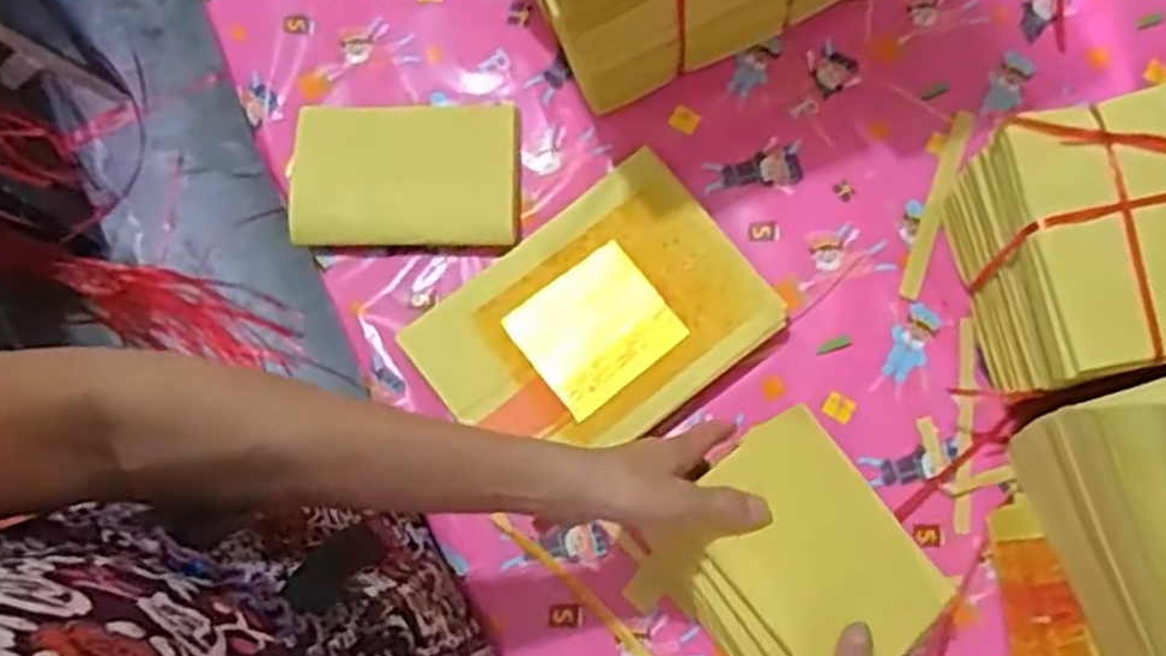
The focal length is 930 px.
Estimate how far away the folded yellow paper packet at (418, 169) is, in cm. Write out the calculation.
Opposite edges: (287, 178), (519, 178)
Actual span ≈ 17.5 cm
Span in the image = 519 - 287 = 232 px
Distance = focal length × actual span / span in the image = 930 × 17.5 / 232 = 70.2 cm
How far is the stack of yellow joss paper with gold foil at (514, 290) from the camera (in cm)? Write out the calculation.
Opposite edges: (453, 418), (711, 217)
Actual span ≈ 23.5 cm
Span in the image = √((711 - 453)² + (418 - 217)²) = 327 px
Distance = focal length × actual span / span in the image = 930 × 23.5 / 327 = 66.8 cm
